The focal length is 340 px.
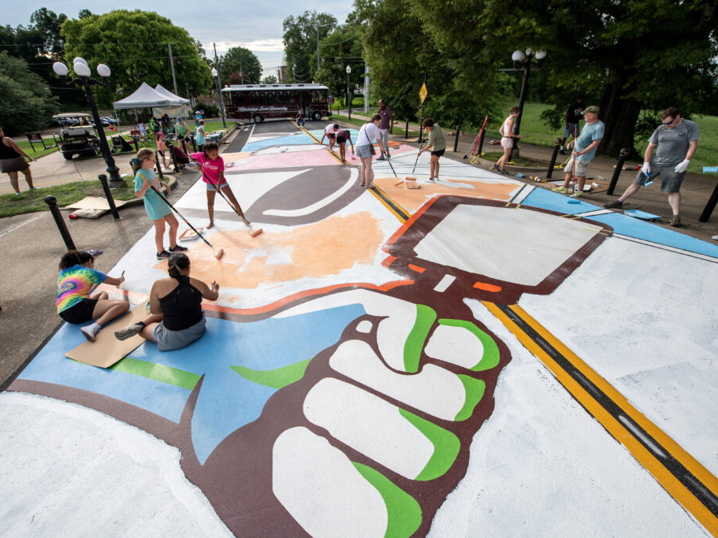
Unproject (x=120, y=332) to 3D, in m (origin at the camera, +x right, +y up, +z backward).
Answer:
(-2.70, -0.71, -3.66)

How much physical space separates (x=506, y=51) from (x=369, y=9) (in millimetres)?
8322

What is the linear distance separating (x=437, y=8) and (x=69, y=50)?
169 ft

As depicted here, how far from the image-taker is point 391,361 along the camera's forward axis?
3.46 meters

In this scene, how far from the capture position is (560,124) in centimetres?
2061

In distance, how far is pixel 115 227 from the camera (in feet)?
23.6

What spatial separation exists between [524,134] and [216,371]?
100 ft

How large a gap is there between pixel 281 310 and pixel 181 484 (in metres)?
2.16

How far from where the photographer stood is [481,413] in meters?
2.95

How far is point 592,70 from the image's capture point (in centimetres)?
1238

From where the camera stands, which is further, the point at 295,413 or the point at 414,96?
the point at 414,96

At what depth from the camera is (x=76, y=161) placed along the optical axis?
15214mm

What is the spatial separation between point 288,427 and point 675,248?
6592mm

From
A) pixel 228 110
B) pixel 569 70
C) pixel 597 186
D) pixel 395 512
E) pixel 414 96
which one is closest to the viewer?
pixel 395 512

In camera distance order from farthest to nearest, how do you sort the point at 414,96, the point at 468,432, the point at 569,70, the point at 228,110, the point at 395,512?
the point at 228,110
the point at 414,96
the point at 569,70
the point at 468,432
the point at 395,512

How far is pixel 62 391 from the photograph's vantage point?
10.4ft

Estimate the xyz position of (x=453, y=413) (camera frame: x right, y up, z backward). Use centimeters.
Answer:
(81, -125, -296)

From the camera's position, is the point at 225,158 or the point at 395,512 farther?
the point at 225,158

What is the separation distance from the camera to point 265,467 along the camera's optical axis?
2.52 metres

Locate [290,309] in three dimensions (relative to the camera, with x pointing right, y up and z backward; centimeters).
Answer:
(-90, -52, -431)

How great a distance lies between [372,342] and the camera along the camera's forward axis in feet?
12.2

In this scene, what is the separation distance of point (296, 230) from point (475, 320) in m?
3.96

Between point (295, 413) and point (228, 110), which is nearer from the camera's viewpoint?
point (295, 413)
